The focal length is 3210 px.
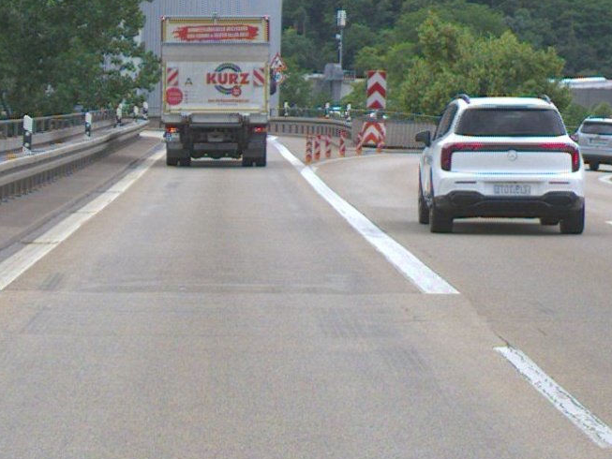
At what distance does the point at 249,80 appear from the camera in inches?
2926

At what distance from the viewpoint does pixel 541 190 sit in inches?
1486

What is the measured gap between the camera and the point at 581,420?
15.6 metres

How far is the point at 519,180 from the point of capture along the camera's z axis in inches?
1485

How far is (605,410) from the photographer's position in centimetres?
1608

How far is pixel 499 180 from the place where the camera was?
123 feet

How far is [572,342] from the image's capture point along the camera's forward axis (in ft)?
68.8

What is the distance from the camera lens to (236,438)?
14.6 meters

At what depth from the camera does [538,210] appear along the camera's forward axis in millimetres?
37900
